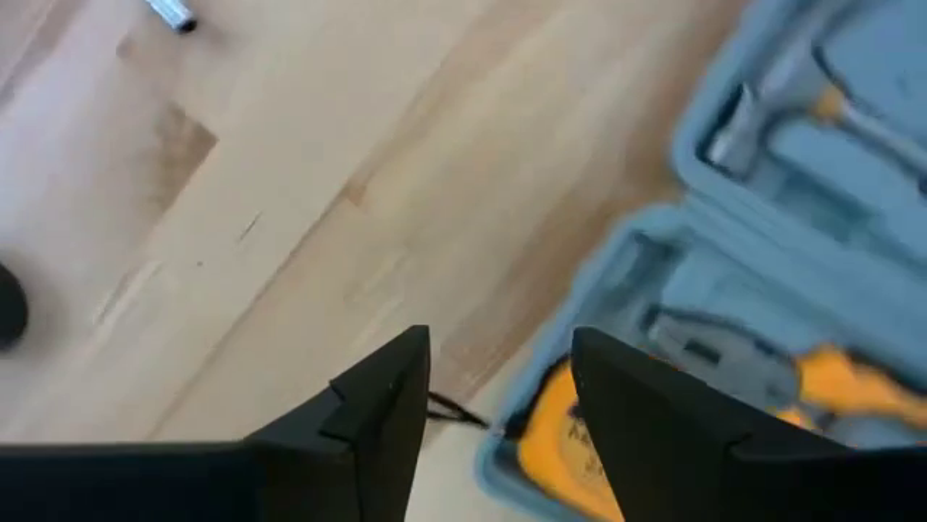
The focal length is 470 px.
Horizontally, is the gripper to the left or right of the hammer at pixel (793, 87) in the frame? left
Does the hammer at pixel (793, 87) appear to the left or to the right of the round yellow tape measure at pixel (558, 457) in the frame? right
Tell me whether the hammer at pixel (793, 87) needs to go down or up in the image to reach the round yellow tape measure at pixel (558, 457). down
